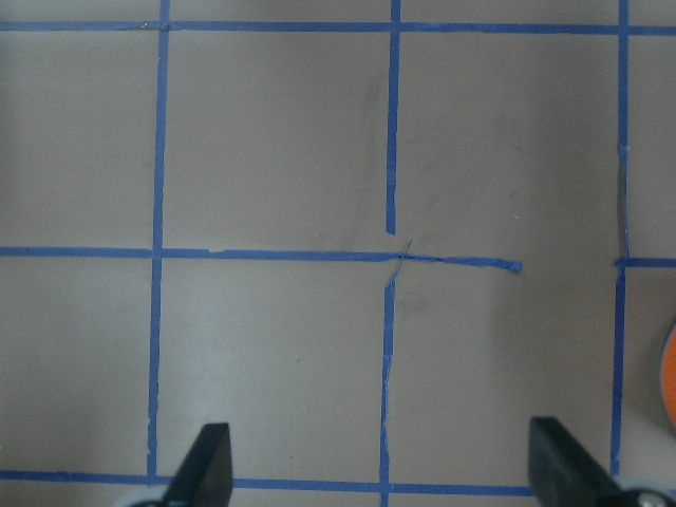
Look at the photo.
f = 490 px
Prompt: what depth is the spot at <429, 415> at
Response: 511mm.

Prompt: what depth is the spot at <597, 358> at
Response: 507mm.

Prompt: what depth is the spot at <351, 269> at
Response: 512mm.

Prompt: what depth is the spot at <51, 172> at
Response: 518mm.

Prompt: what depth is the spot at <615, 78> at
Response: 506mm.

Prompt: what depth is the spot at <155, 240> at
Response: 516mm.

